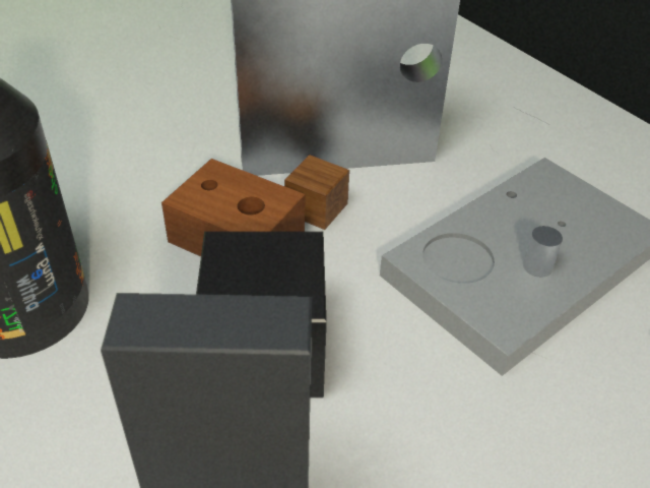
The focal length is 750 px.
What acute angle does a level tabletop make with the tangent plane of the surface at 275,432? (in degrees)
90°
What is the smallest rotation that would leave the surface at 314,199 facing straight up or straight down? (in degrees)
90°
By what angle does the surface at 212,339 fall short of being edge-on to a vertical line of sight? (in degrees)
90°
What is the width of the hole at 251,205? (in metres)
0.015m
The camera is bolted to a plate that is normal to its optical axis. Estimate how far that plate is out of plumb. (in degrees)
44°
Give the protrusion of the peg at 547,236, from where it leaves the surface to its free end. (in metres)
0.023m
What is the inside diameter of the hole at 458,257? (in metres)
0.039m
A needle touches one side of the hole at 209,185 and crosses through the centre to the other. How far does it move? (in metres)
0.010m
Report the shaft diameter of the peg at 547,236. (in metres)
0.016m
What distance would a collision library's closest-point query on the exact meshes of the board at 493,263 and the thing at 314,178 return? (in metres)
0.047m
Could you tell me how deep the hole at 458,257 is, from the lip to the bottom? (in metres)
0.003m
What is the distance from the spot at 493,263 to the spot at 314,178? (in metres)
0.112m
